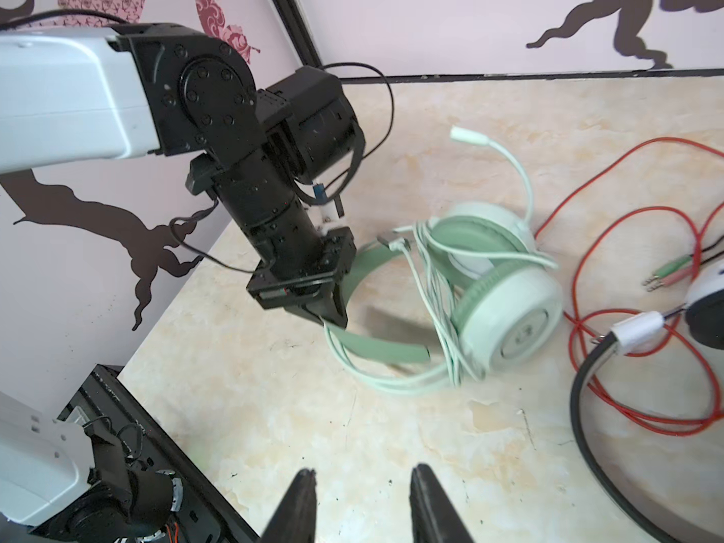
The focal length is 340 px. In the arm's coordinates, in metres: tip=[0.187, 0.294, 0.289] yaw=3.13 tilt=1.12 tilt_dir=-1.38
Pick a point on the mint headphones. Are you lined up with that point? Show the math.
Mint headphones: at (482, 259)
Going straight down, the gripper lands at: (478, 522)
Error right in the image ~ 0.054 m
Error up in the image ~ 0.183 m
Image right, in the arm's axes = (cos(yaw), sin(yaw)) = (cos(3.13), sin(3.13)) = (-1.000, 0.012)
Image up, in the arm's axes = (-sin(yaw), cos(yaw)) = (-0.012, -1.000)
Move = error right * image right + error up * image up = 0.054 * (-1.000, 0.012) + 0.183 * (-0.012, -1.000) = (-0.056, -0.182) m
New position = tip + move = (0.187, 0.294) + (-0.056, -0.182) = (0.131, 0.112) m
Length of the move = sqrt((-0.056)**2 + (-0.182)**2) = 0.190 m
Lined up (within 0.02 m)? 0.190 >= 0.02, so no
